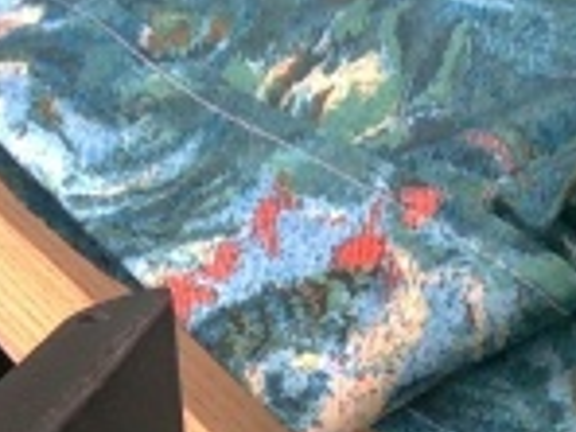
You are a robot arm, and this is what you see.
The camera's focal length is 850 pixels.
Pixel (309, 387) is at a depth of 120 mm.
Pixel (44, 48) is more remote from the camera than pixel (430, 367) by 66 mm.
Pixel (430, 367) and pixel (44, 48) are 110 mm apart.
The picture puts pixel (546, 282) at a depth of 116 mm.
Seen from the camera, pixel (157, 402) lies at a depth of 90 mm.
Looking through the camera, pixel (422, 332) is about 118 mm away.
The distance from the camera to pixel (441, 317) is 118 mm.
